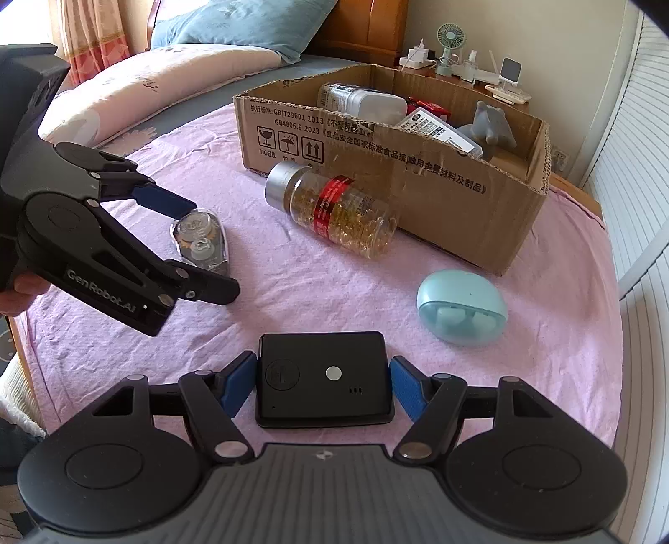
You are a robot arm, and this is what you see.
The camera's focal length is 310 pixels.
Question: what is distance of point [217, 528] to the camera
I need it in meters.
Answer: Roughly 0.035 m.

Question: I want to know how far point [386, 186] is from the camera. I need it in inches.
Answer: Roughly 7.9 in.

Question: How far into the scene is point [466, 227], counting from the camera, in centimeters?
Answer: Roughly 18.4 cm.

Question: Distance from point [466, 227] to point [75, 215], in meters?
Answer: Roughly 0.220 m.

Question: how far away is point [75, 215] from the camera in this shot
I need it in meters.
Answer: Roughly 0.107 m.

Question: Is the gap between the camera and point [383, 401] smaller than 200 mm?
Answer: Yes.

